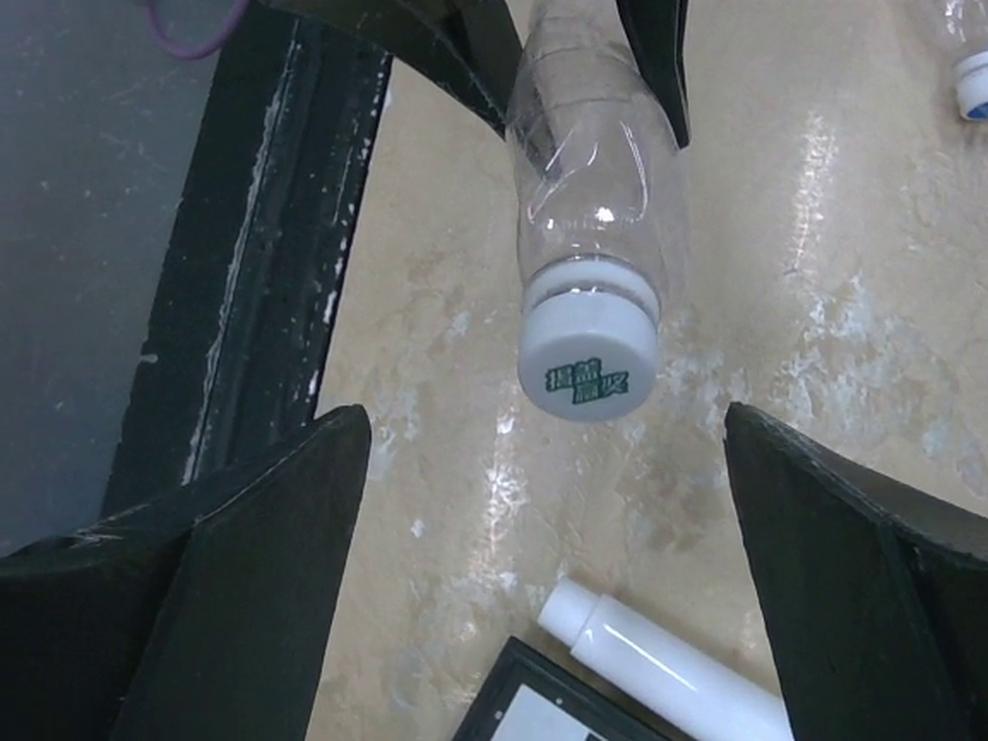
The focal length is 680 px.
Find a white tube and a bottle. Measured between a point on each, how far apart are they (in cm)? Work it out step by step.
White tube: pixel (687, 688), depth ≈ 28.6 cm
Bottle: pixel (593, 146), depth ≈ 16.1 cm
Gap in the image plane ≈ 20.1 cm
Depth gap = 28.6 - 16.1 = 12.5 cm
Distance = √(gap in the image plane² + depth gap²) = √(20.1² + 12.5²) = 23.7 cm
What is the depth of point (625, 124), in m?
0.16
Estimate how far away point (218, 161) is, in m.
0.40
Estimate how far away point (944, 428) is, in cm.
30.9
